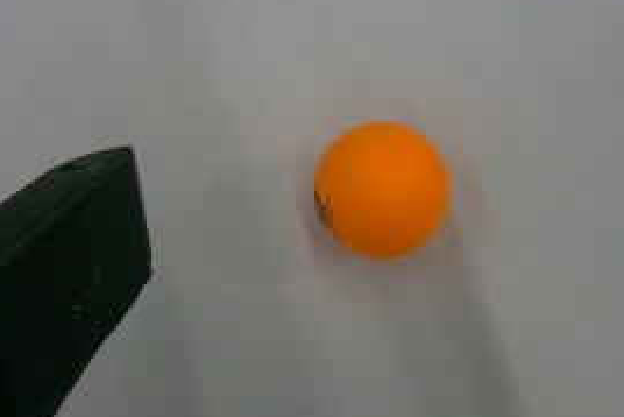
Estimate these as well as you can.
* **the orange ball at pixel [383, 180] width estimate:** 3.7 cm
* **the orange ball at pixel [383, 180] depth value:** 13.6 cm
